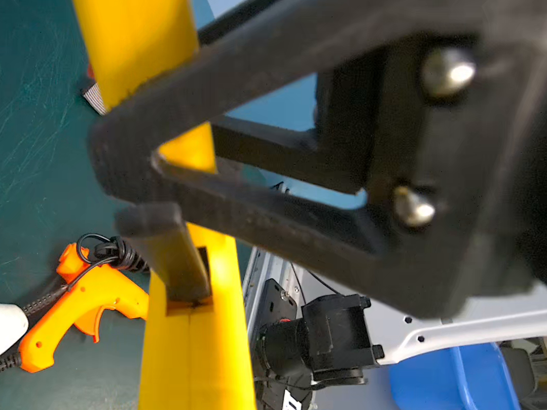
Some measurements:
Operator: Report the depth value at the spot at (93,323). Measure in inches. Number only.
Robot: 10.7
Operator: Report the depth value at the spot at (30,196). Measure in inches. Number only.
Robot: 10.7
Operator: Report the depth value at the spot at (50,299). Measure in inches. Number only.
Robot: 10.0
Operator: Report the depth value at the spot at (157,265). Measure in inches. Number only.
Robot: 3.2
